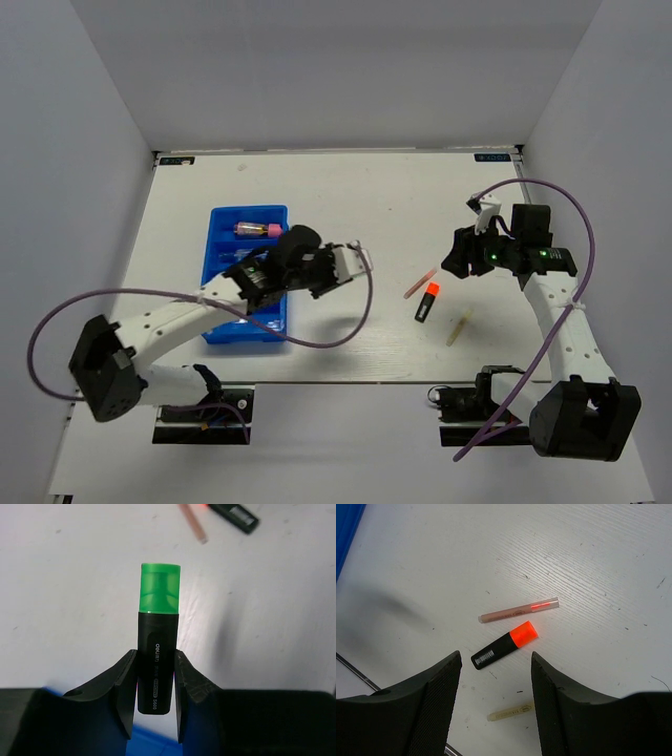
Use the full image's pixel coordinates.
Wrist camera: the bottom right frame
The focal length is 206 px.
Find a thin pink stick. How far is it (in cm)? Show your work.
Position in the image: (517, 610)
Opposite edges: (479, 620), (559, 601)
Size in pixels = √((559 - 479)² + (620 - 601)²) = 82 px
Real size ≈ 11.9 cm
Depth = focal length × real size / size in pixels = 206 × 11.9 / 82 = 29.9 cm
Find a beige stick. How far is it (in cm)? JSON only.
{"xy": [511, 711], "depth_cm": 30.4}
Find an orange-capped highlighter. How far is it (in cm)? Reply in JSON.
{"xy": [505, 644], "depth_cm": 29.3}
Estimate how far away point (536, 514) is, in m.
0.291
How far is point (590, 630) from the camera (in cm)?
27.7
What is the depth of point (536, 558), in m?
0.293
